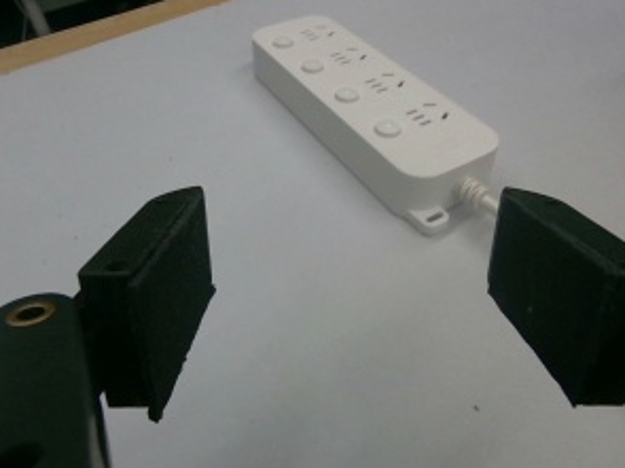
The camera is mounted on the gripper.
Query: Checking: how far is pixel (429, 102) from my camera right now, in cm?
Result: 27.9
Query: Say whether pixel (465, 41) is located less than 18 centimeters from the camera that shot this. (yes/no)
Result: no
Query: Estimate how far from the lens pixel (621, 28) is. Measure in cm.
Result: 40.5
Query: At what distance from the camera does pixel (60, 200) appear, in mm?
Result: 277
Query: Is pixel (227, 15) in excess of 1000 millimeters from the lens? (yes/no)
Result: no
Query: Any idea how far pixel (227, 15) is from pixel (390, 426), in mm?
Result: 405
